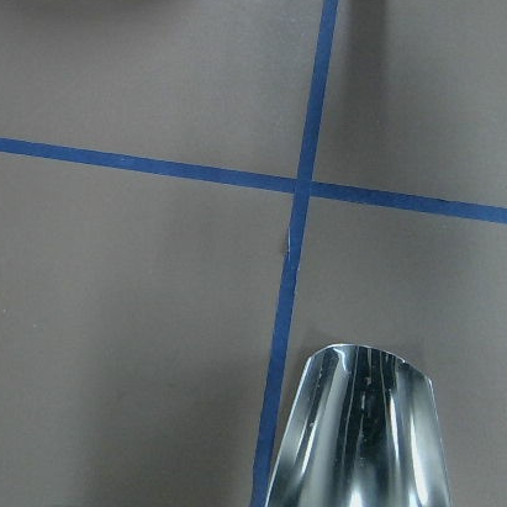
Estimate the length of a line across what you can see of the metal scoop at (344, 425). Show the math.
True size ≈ 8.6 cm
Edge pixels: (288, 425), (438, 425)
Apparent size = 438 - 288 = 150 px
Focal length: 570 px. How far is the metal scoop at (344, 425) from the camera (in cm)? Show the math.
Distance from the camera = focal length * true size / apparent size = 570 * 8.6 / 150 = 32.7 cm
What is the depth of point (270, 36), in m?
0.40
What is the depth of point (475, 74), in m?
0.38
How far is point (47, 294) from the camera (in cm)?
37.9
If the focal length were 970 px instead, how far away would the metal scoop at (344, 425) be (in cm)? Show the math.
Distance from the camera = focal length * true size / apparent size = 970 * 8.6 / 150 = 55.6 cm
